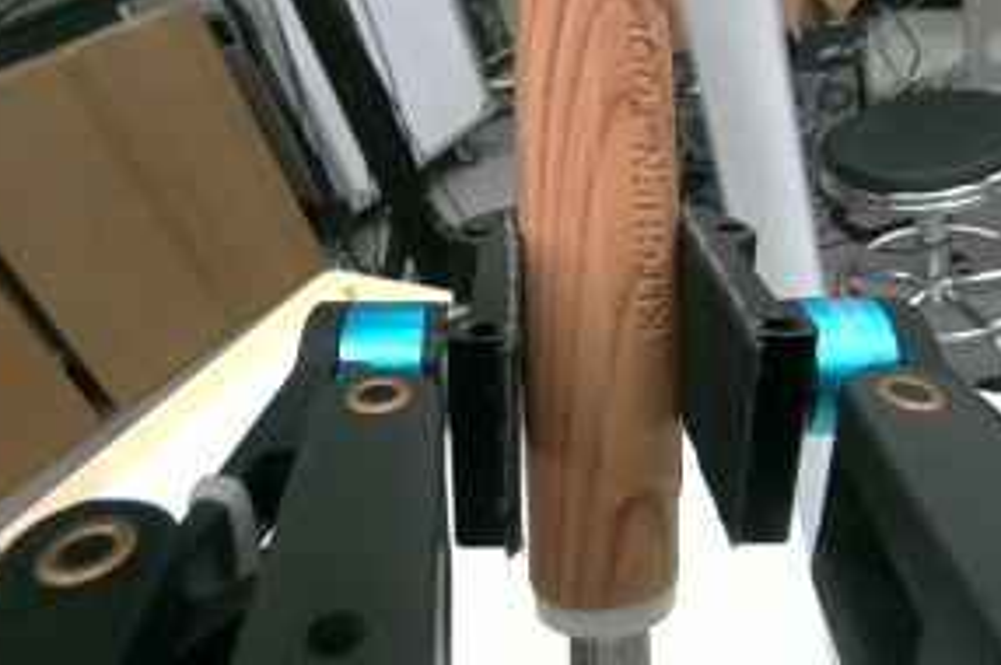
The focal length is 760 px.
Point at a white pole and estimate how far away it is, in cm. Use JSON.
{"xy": [736, 36], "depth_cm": 15.6}
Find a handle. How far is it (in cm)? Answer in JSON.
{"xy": [593, 208], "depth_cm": 9.6}
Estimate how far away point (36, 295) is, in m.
1.868
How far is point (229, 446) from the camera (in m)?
0.682
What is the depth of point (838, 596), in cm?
7.0
